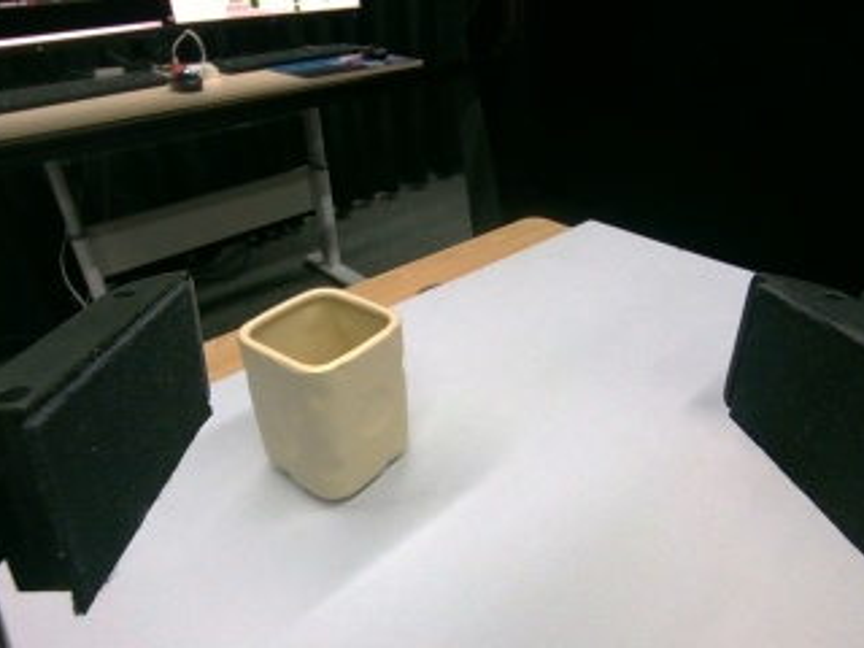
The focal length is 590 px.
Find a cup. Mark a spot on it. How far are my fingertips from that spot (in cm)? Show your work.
Where the fingertips would meet: pixel (479, 335), depth ≈ 11.2 cm
Cup: pixel (319, 344), depth ≈ 40.8 cm
Forward = object depth - fingertip depth = 40.8 - 11.2 = 29.6 cm
Right of the fingertips ≈ -8.4 cm
Down from the fingertips ≈ 1.2 cm
Straight-line distance = √(forward² + right² + down²) = √(29.6² + (-8.4)² + 1.2²) = 30.8 cm
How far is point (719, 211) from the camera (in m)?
1.051
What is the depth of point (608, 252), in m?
0.680
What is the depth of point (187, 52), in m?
1.576
